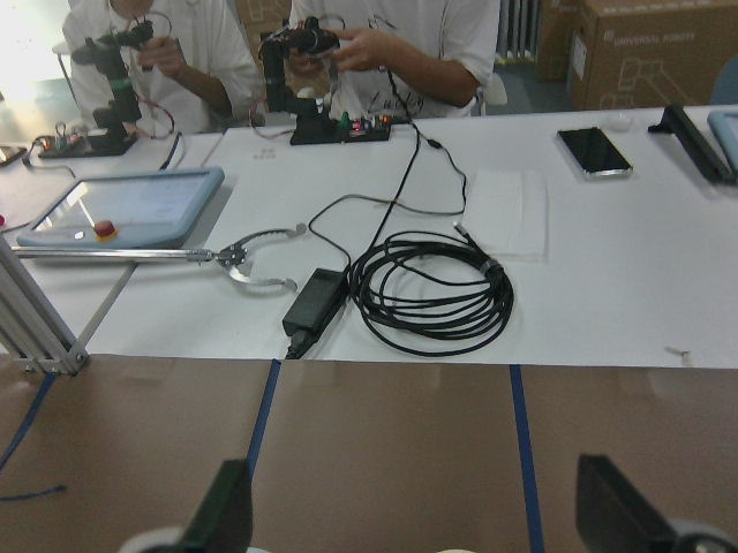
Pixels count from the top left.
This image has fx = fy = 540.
- So is the surface at (305,221) further from the camera than 0.4 m, would you say? Write 1 for yes and 0 for no.
- 1
- What depth does the camera see the surface at (175,409) at?
- Approximately 0.521 m
- The surface at (657,361) and the surface at (654,36): which is further from the camera?
- The surface at (654,36)
- What's the camera depth reading for the surface at (106,469)?
- Approximately 0.481 m
- Give the depth of the surface at (91,201) relative to the camera.
- Approximately 0.926 m
